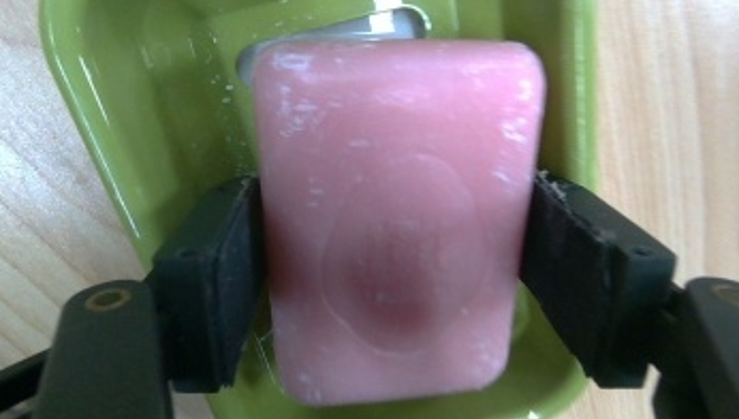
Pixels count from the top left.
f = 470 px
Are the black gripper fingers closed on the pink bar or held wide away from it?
Closed on its sides

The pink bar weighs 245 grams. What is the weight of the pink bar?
The pink bar weighs 245 grams.

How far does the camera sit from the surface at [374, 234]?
around 79 mm

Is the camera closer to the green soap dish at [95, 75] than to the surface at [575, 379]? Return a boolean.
true

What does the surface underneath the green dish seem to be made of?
Light wood or wood-look material

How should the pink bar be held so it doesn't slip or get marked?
Firmly but gently, by its sides

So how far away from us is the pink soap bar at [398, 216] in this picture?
around 78 mm

